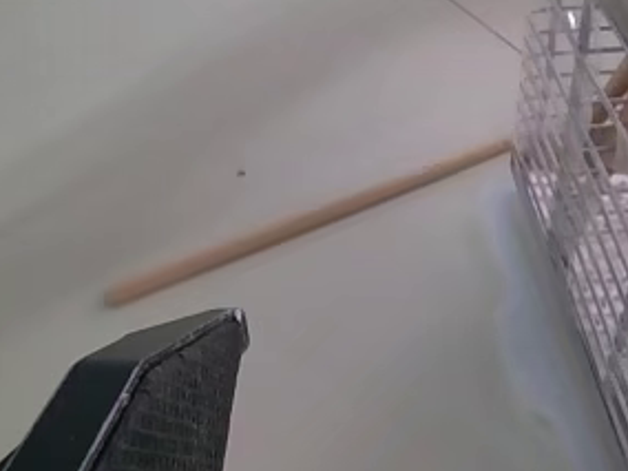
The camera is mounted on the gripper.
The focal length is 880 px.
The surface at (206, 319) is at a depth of 95 millimetres.
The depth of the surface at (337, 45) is 482 millimetres.
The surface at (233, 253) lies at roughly 359 millimetres from the camera.
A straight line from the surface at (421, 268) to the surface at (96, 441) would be 288 millimetres long.
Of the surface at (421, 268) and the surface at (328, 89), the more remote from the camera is the surface at (328, 89).
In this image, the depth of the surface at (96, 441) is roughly 68 millimetres.
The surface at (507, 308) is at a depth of 331 millimetres.
